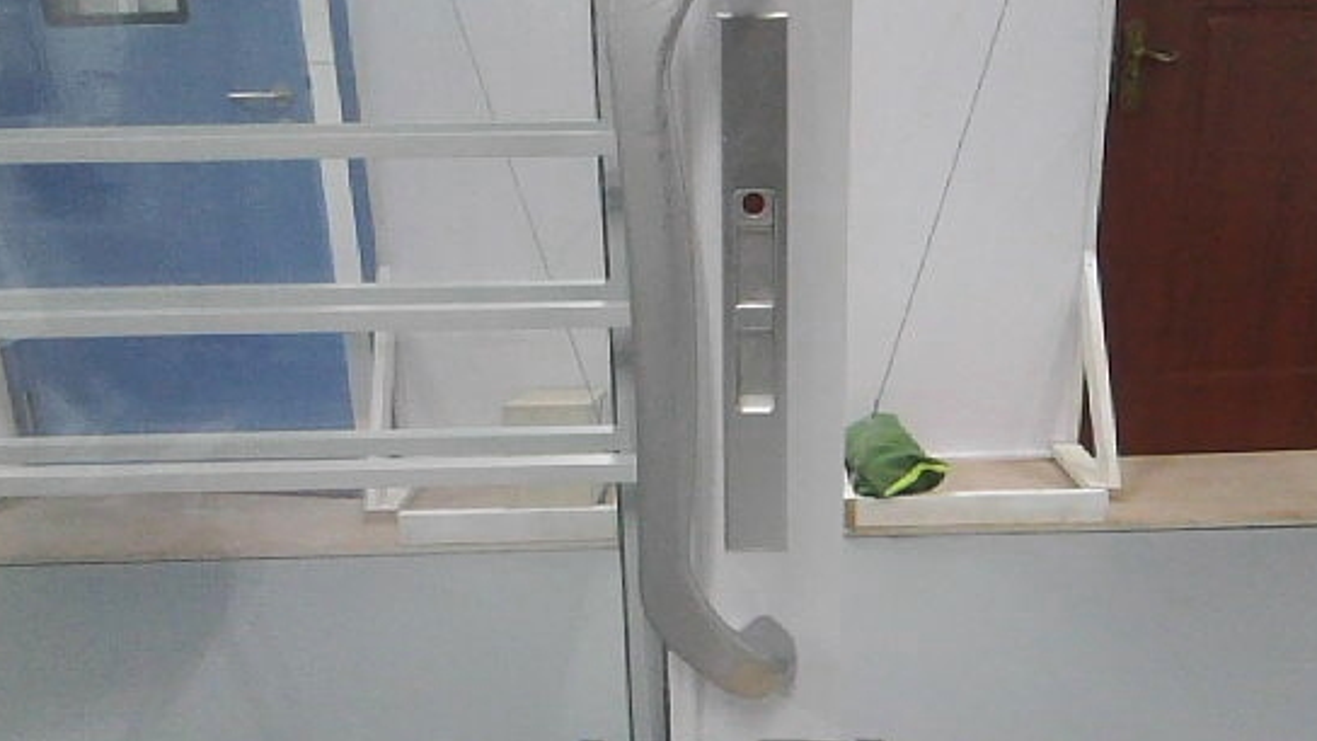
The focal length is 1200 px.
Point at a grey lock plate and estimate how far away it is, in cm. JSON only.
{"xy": [756, 284], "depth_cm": 48.2}
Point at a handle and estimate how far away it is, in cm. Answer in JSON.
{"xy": [679, 550], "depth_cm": 50.7}
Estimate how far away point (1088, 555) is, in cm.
269.6
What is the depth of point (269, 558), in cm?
56.6
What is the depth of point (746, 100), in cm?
46.0
